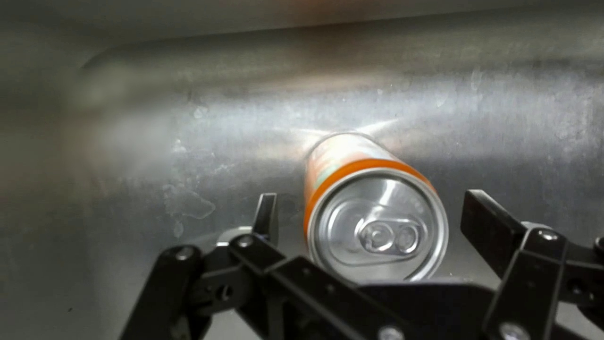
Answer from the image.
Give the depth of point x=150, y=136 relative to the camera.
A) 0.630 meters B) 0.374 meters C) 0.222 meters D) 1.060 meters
C
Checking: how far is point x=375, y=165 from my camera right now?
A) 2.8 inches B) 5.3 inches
B
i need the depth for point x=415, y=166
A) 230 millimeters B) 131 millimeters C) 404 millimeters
A
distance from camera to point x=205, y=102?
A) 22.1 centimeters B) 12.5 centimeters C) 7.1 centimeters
A
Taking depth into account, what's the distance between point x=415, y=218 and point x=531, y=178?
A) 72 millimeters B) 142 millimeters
B
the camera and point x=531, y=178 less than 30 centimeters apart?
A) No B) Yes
B
